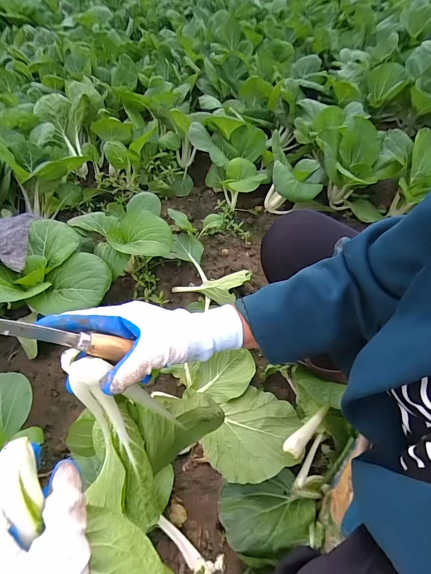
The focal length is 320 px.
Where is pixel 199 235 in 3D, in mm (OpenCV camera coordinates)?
(-50, -165, 1016)

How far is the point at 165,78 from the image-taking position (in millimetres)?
1380

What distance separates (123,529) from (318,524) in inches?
16.72

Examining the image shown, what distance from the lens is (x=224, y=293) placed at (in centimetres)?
84.4

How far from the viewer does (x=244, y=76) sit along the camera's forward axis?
140.5cm

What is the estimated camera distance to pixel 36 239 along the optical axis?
815 mm

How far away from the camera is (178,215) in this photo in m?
1.013

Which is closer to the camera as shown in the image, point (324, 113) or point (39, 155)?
point (39, 155)

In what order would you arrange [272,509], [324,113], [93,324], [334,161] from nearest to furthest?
[93,324]
[272,509]
[334,161]
[324,113]

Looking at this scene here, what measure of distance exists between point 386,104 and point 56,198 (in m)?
1.324

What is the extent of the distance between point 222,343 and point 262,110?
4.418 ft

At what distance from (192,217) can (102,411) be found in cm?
91.4

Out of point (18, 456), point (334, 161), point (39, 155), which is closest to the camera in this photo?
point (18, 456)

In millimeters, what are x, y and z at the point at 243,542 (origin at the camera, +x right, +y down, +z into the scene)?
(45, 413, 519)

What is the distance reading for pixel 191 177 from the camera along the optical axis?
1.281 m

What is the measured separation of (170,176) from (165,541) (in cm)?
105.2

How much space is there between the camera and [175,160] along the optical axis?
4.167ft

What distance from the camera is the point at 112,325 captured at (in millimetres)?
317

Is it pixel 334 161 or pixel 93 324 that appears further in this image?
pixel 334 161

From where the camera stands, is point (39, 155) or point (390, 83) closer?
point (39, 155)

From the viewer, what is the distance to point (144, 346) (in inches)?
12.02

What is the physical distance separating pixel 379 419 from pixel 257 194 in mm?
953

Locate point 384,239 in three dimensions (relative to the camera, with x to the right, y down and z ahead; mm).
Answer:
(160, -46, 306)
